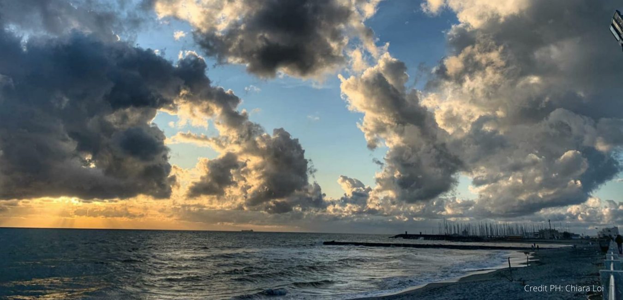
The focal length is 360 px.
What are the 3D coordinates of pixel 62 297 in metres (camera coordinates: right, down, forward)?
(-23.79, 14.09, 34.00)

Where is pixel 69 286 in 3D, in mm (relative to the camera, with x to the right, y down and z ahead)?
(-27502, 15547, 40438)

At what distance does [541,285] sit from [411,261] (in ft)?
155

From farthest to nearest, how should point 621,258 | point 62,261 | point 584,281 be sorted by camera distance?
point 62,261
point 621,258
point 584,281

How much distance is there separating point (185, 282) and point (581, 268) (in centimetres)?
4392

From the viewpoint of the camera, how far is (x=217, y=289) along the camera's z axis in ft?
125

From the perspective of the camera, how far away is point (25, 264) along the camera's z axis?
6059cm

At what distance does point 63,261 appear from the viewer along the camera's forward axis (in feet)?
217

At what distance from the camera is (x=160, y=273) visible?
52.6 metres

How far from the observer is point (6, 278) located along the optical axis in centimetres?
4628

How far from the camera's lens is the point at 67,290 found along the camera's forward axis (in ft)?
125

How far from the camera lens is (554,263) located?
4884cm

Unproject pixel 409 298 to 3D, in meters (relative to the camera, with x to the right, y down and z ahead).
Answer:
(7.46, 11.34, 27.20)

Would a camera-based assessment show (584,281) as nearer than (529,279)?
Yes

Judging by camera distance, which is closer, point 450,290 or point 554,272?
point 450,290

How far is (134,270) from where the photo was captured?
183 ft

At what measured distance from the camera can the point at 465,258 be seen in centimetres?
7700

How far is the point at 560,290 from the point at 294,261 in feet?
174

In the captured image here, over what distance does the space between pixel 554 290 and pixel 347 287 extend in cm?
1957

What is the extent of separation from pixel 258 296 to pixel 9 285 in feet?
101

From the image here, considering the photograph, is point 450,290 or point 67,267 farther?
point 67,267

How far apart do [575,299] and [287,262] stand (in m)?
54.8

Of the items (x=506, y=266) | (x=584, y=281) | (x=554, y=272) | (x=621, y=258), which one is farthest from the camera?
(x=506, y=266)
